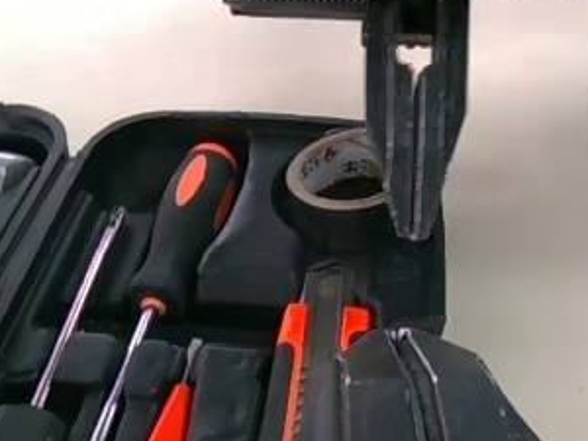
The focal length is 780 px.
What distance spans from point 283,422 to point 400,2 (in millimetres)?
126

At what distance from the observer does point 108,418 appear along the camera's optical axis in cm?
22.8

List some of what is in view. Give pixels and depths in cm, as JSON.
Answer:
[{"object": "tape roll", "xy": [338, 173], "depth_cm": 29.8}]

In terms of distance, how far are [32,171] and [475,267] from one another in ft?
0.573

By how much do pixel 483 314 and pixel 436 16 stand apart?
0.343 ft

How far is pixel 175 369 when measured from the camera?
23.7 centimetres

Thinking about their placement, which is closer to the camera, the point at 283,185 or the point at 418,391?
the point at 418,391

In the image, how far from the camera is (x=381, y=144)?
0.241 m

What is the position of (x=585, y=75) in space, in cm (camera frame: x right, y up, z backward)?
(14.2, 7.0, -38.0)

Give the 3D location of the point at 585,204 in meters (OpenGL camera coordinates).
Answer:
(0.118, 0.006, -0.311)

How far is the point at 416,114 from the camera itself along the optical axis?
236mm

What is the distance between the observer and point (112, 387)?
23.5 cm

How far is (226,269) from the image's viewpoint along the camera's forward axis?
10.47 inches

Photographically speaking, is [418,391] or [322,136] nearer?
[418,391]

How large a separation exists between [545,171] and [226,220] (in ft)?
0.451

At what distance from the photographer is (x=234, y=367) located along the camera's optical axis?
0.774 feet

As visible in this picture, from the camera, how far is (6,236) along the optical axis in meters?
0.279

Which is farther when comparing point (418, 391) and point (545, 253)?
point (545, 253)
